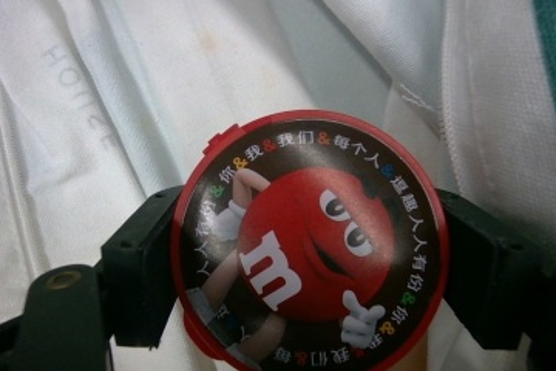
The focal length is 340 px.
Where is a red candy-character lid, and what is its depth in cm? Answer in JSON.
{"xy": [309, 232], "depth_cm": 6.7}
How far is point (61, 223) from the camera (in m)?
0.141
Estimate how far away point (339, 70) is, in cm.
15.4
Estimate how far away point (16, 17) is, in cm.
14.1
